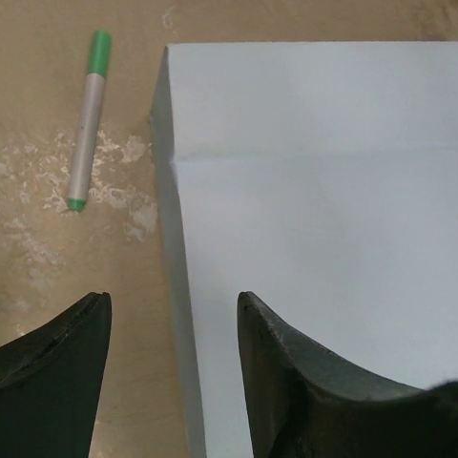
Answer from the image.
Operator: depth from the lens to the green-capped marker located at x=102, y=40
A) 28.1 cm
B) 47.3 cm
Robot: A
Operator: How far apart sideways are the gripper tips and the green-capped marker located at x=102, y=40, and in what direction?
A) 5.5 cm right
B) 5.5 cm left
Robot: B
